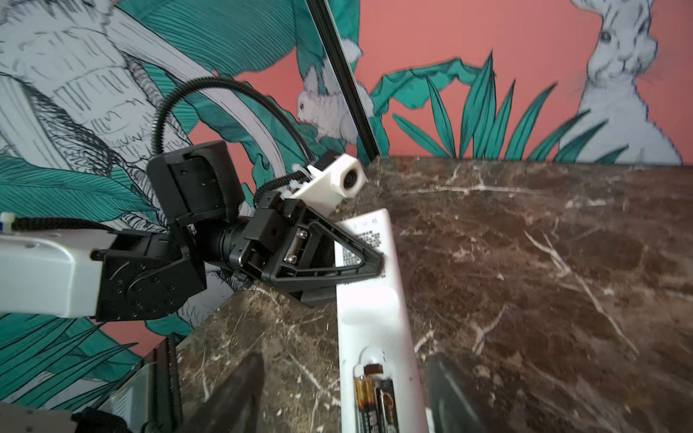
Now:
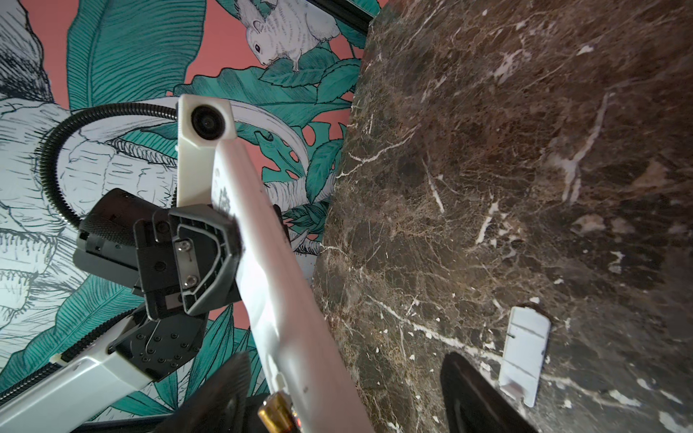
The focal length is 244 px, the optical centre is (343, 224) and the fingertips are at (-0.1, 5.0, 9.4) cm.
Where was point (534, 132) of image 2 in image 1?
[466, 301]
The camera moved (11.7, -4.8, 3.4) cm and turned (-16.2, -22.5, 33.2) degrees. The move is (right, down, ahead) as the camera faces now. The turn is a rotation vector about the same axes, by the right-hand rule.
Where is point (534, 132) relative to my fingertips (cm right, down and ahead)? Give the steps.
In image 1: (466, 301)
Lens distortion: small
Without the rotation = (466, 301) rotated by (16.2, 22.5, -33.2) degrees = (632, 105)
Parallax in x = 632 - 534 = 98 px
Pixels from centre = 632 - 343 = 289 px
Depth = (focal length × move right - pixels from centre × move ahead) / parallax = (244 × 11.7 - 289 × 3.4) / 98 = (2854.8 - 982.6) / 98 = 1872.2 / 98 = 19.1 cm
Right of the camera ≈ 15.0 cm
Down from the camera ≈ -6.8 cm
From the fingertips = (right, down, depth) - fingertips = (15.0, -6.8, 19.1) - (-0.1, 5.0, 9.4) = (15.1, -11.8, 9.7) cm
Between the fingers? no
